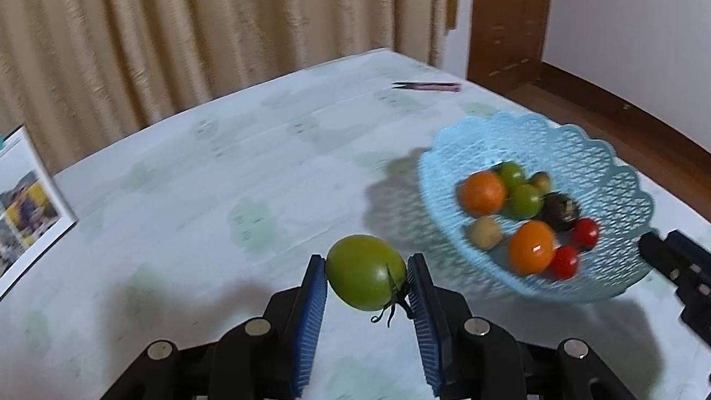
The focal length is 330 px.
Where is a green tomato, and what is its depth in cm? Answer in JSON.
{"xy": [366, 272], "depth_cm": 10.9}
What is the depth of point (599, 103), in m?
1.999
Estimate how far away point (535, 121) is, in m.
0.313
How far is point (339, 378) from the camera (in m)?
0.185
